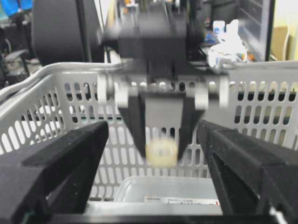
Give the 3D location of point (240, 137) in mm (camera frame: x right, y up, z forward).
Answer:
(36, -8, 116)

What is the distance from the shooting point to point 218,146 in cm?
12.1

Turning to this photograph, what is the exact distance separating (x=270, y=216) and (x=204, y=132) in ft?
0.213

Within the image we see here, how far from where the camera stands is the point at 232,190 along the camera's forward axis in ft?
0.396

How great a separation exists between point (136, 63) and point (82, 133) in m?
0.157

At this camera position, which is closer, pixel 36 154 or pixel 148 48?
pixel 36 154

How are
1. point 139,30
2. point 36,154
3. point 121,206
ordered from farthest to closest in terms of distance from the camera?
point 121,206 → point 139,30 → point 36,154

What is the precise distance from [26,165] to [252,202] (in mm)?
84

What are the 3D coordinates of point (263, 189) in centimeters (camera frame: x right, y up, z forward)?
(3.2, -2.0, 8.2)

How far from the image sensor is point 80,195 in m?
0.120

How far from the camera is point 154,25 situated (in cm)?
25.9

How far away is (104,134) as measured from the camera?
14.8 cm

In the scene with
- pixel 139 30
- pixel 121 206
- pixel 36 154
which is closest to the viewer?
pixel 36 154

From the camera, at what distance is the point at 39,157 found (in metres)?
0.091

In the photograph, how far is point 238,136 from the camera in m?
0.118

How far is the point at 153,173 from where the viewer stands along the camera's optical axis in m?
0.438

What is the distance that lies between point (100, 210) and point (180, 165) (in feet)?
0.413

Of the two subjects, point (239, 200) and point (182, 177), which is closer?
point (239, 200)

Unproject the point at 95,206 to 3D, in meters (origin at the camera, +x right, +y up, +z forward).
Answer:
(-0.066, -0.116, 0.388)

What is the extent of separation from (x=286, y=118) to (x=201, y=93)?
0.172 m

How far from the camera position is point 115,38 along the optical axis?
0.267m

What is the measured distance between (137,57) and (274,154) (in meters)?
0.189

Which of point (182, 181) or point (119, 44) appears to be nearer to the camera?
point (119, 44)
